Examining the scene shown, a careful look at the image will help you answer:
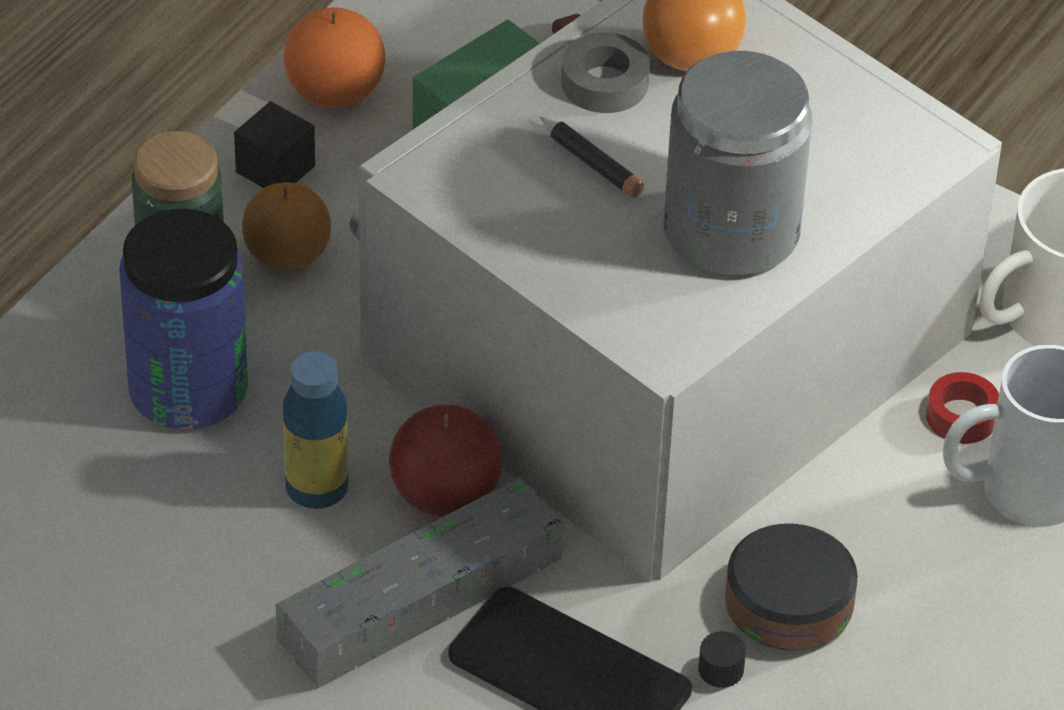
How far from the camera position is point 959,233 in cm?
265.5

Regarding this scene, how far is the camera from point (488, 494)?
2602 millimetres

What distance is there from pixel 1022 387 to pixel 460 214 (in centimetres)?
39.5

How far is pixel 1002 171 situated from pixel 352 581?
1.555 m

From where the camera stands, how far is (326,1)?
4097mm

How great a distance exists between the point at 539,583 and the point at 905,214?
34.1cm

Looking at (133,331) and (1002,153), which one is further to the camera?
(1002,153)

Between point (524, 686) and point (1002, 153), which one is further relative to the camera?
point (1002, 153)

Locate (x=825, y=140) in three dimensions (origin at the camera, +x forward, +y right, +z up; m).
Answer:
(2.632, 0.196, 0.143)

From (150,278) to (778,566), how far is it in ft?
1.483

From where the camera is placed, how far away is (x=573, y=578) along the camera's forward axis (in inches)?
102.54

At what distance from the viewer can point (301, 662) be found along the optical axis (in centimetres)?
254.2

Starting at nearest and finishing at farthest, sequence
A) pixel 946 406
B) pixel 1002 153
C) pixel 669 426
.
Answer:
pixel 669 426 < pixel 946 406 < pixel 1002 153

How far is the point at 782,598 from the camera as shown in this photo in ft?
8.373

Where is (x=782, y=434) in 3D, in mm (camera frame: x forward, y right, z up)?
(2622, 167, -53)

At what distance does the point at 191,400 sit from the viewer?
104.58 inches

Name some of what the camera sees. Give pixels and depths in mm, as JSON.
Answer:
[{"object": "box", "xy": [418, 581], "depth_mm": 2550}]

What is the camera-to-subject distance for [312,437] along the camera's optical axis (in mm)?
2587
